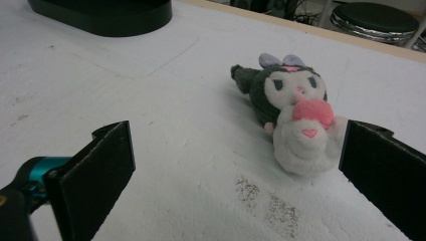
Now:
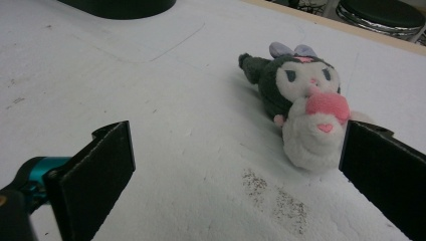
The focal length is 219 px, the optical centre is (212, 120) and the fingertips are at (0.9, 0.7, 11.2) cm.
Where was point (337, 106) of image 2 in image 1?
[321, 112]
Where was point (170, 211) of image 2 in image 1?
[165, 218]
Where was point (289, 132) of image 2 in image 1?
[278, 139]
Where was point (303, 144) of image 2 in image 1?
[291, 149]
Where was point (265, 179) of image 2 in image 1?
[258, 185]
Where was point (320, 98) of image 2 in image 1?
[304, 105]
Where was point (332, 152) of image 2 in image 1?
[318, 156]
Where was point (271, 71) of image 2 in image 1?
[260, 81]
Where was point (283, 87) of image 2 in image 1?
[272, 96]
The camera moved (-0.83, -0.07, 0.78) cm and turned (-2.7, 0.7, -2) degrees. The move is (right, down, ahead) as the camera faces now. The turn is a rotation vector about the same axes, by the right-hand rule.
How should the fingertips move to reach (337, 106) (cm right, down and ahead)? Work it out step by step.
In image 1: (321, 112)
Lens distortion: small
Corrected for the turn = (321, 112) rotated by (2.7, -0.7, 2) degrees = (318, 105)
Disparity in x = 318 − 337 = -19 px
Pixels from centre = 318 − 212 = 106 px
Depth = (focal length × move right − pixels from centre × move ahead) / disparity = (219 × (-0.83) − 106 × 0.78) / (-19) = (-181.77 − 82.68) / (-19) = -264.45 / (-19) = 13.9 cm
Right of the camera = (x − centre x) × depth / focal length = (337 − 212) × 13.9 / 219 = 7.9 cm
Down from the camera = (y − centre y) × depth / focal length = (106 − 120) × 13.9 / 219 = -0.9 cm
From the fingertips = (right, down, depth) − fingertips = (7.9, -0.9, 13.9) − (0.9, 0.7, 11.2) = (7.0, -1.6, 2.7) cm
Would the fingertips close on that exact spot? no
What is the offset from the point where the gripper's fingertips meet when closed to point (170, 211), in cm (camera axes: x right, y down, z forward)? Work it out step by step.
In image 1: (165, 218)
Lens distortion: small
Corrected for the turn = (165, 218) rotated by (2.7, -0.7, 2) degrees = (160, 204)
Disparity in x = 160 − 170 = -10 px
Pixels from centre = 160 − 212 = -52 px
Depth = (focal length × move right − pixels from centre × move ahead) / disparity = (219 × (-0.83) − (-52) × 0.78) / (-10) = (-181.77 − (-40.56)) / (-10) = -141.21 / (-10) = 14.1 cm
Right of the camera = (x − centre x) × depth / focal length = (170 − 212) × 14.1 / 219 = -2.7 cm
Down from the camera = (y − centre y) × depth / focal length = (211 − 120) × 14.1 / 219 = 5.9 cm
From the fingertips = (right, down, depth) − fingertips = (-2.7, 5.9, 14.1) − (0.9, 0.7, 11.2) = (-3.6, 5.2, 2.9) cm
Would the fingertips close on that exact spot? no
